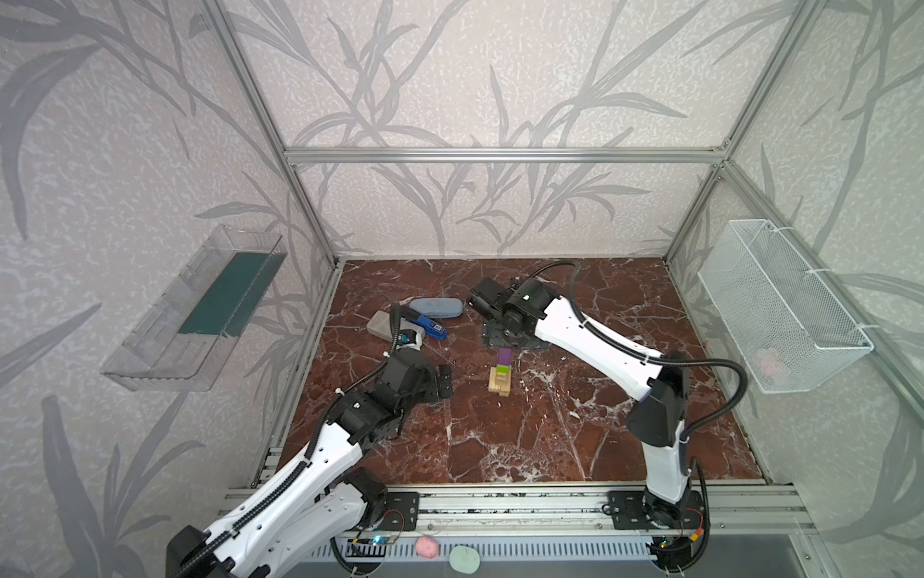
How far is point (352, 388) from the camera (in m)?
0.57
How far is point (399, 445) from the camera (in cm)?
84.5
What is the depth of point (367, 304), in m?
1.12
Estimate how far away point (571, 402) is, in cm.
91.5
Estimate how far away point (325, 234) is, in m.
1.19
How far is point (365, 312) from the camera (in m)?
1.09
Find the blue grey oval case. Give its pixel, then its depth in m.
(432, 307), 1.068 m
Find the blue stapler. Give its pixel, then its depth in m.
(433, 329), 1.011 m
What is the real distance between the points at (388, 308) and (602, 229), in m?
0.76
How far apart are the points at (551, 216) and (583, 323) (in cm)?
70.9
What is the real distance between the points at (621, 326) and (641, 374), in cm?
61.6
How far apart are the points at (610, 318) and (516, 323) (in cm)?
63.2
